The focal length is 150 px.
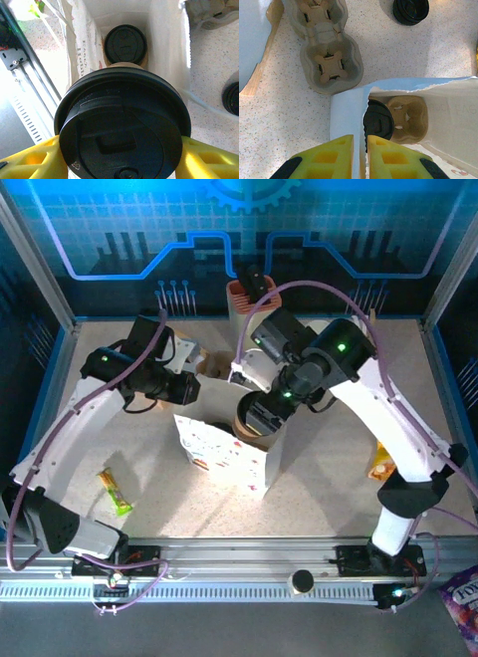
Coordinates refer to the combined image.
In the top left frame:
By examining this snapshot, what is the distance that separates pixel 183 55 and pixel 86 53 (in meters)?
0.15

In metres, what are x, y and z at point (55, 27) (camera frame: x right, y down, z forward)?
(-0.179, -0.174, 0.399)

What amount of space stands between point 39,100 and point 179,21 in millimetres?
410

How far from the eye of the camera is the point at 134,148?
79 millimetres

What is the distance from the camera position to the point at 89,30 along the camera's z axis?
248 mm

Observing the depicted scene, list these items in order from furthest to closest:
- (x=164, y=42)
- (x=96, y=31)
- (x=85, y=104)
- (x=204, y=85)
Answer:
(x=204, y=85) → (x=96, y=31) → (x=164, y=42) → (x=85, y=104)

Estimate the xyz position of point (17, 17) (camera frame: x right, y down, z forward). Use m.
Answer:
(-0.287, -0.206, 0.405)

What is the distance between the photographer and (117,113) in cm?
7.0

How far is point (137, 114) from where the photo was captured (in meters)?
0.07

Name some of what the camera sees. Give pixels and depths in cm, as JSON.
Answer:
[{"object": "held takeout coffee", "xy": [123, 123], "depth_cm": 7.2}]

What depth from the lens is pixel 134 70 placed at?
0.263 feet

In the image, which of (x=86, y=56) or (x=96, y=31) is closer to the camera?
(x=86, y=56)

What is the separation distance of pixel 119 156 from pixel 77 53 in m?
0.15

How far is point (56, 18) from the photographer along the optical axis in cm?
39.7

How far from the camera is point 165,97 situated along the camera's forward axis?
8.4 centimetres

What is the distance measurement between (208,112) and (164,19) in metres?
0.31

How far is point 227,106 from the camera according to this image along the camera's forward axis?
0.36 metres

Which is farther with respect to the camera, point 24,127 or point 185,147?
point 24,127
